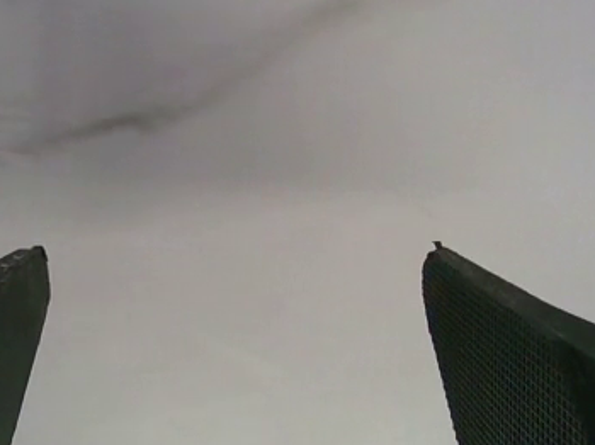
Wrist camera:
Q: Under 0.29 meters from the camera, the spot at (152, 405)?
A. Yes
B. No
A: A.
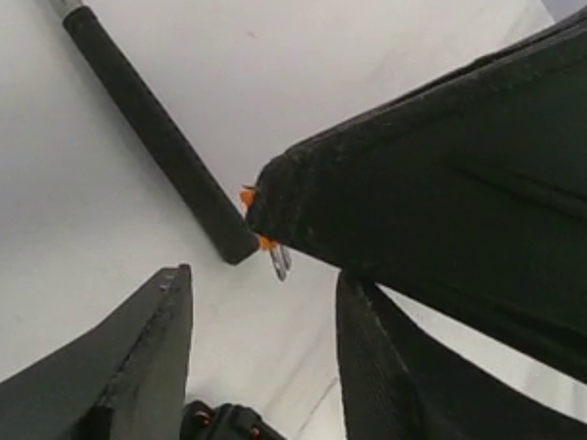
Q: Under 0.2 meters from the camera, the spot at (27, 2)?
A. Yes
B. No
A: B.
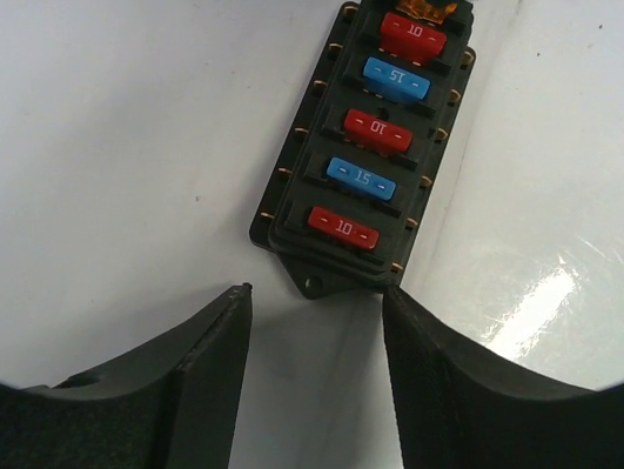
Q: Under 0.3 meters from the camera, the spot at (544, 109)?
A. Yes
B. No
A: A.
